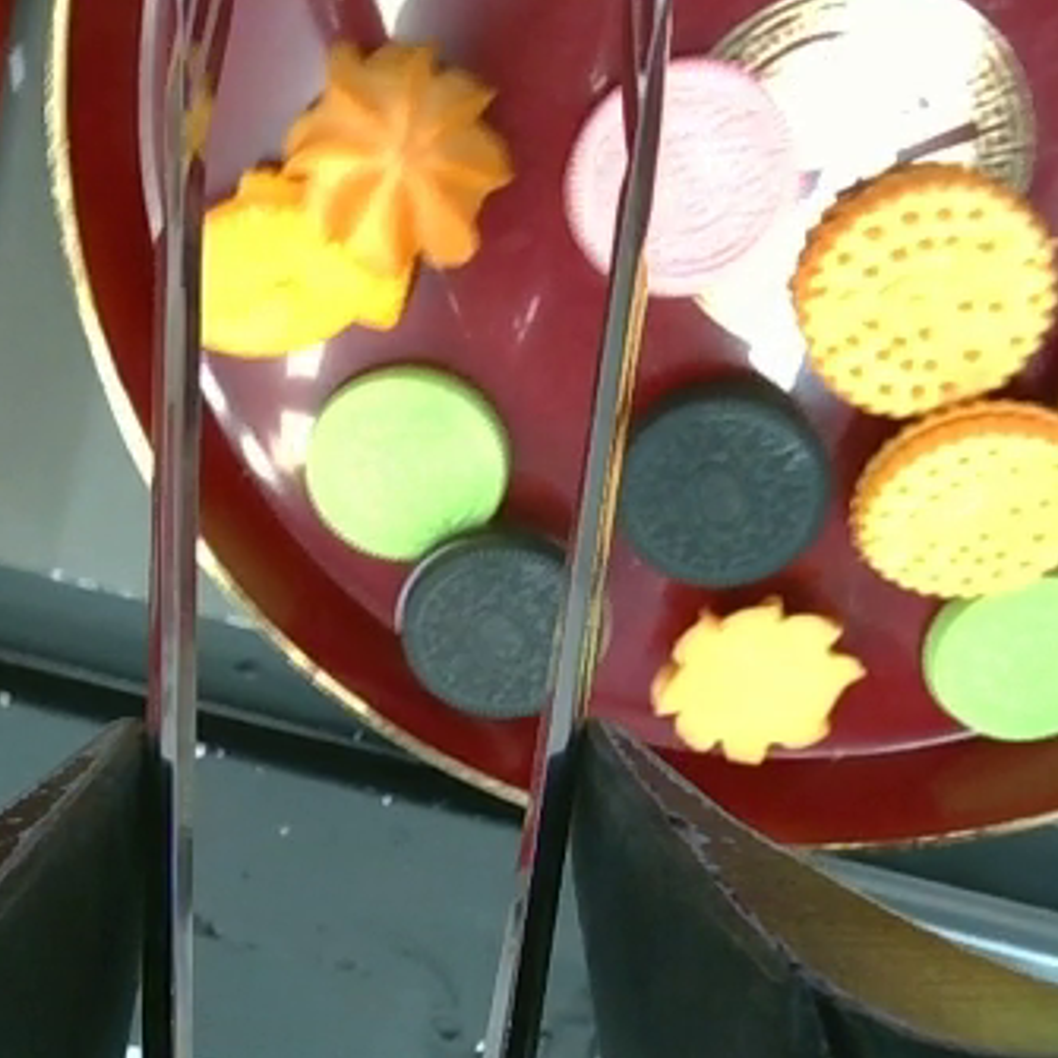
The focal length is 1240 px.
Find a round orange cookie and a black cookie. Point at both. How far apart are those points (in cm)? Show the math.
Round orange cookie: pixel (923, 279), depth ≈ 23.8 cm
Black cookie: pixel (727, 468), depth ≈ 25.9 cm
Gap across the image ≈ 4.8 cm
Depth gap = 25.9 - 23.8 = 2.1 cm
Straight-line distance = sqrt(gap across the image^2 + depth gap^2) = sqrt(4.8^2 + 2.1^2) = 5.2 cm
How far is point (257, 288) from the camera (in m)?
0.246
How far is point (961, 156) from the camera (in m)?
0.238
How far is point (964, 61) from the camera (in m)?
0.230
